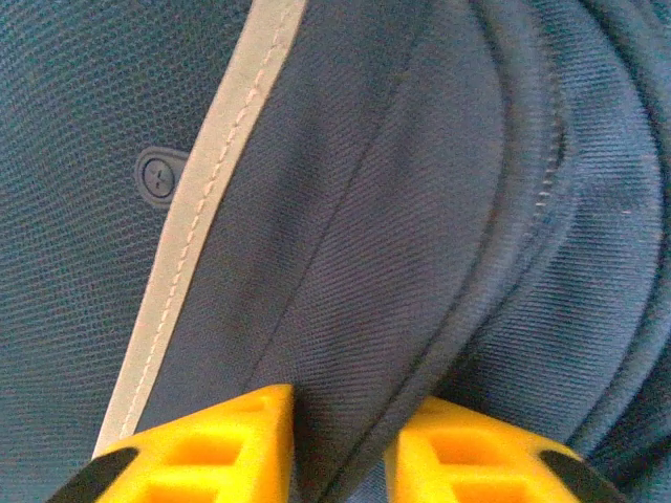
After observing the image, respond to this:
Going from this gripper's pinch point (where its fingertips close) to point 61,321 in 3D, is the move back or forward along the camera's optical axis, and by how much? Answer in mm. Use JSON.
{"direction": "forward", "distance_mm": 22}

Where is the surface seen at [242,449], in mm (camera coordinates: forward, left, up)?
(65, 14, -31)

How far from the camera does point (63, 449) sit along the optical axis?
12.6 centimetres

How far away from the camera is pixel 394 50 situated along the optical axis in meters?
0.075

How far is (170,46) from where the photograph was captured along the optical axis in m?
0.087

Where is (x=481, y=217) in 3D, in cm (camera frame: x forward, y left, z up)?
(6.3, -2.3, 0.6)

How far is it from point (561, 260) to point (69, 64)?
0.112 metres

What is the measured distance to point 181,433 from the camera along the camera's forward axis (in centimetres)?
7.0

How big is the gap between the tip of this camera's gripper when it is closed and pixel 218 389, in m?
0.032

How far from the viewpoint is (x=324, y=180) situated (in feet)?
0.264

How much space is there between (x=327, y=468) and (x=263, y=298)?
0.037m

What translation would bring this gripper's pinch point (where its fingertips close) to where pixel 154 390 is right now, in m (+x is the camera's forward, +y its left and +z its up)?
(0.022, 0.052, -0.004)

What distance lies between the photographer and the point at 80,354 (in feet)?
0.384

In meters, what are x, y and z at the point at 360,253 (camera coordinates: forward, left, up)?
(0.075, -0.005, 0.000)

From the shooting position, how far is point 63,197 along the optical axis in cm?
10.4

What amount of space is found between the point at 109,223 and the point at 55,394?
59 mm

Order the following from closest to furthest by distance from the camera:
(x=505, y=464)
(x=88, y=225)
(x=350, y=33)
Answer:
(x=505, y=464), (x=350, y=33), (x=88, y=225)

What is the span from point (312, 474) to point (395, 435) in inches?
0.73

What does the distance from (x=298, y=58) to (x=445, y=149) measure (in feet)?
0.127

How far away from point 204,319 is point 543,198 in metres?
0.081

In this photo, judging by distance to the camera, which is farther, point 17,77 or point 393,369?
point 17,77

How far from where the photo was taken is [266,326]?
92mm

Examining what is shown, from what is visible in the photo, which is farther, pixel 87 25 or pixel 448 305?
pixel 87 25

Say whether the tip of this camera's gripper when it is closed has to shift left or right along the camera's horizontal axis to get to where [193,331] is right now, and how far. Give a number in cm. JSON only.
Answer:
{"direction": "left", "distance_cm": 3.8}

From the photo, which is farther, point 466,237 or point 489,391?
point 489,391

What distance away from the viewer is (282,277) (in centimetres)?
8.8

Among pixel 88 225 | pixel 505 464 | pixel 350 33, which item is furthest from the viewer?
pixel 88 225
